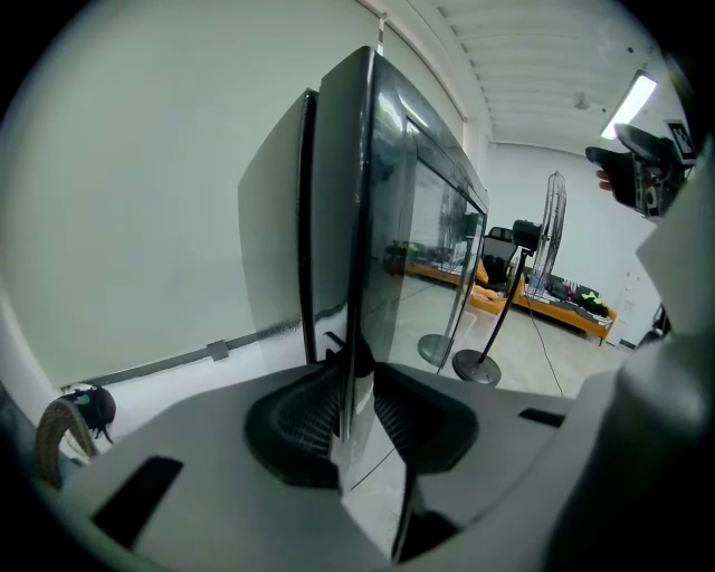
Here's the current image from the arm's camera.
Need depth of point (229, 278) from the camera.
about 0.53 m

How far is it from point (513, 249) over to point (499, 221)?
about 1.06 m

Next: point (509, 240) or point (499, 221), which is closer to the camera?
point (509, 240)

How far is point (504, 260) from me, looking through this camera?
about 1.77 m

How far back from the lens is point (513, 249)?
about 1.66 m

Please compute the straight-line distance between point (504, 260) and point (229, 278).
about 2.68 m

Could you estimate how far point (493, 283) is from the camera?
about 1.72 m

